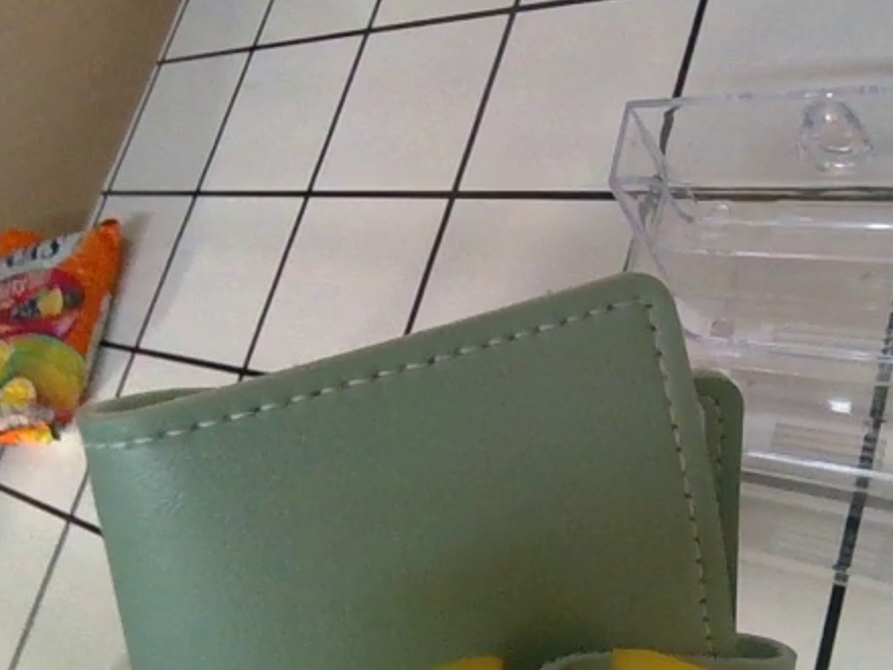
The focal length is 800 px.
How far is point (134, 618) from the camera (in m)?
0.089
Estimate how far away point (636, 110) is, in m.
0.329
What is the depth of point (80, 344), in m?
0.456
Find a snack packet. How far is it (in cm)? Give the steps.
Pixel: (23, 382)
Edges: (5, 443), (63, 236)
Apparent size = sqrt((63 - 5)^2 + (443 - 236)^2) = 215 px
Real size ≈ 12.6 cm
Distance from the camera = focal length * real size / apparent size = 800 * 12.6 / 215 = 46.9 cm
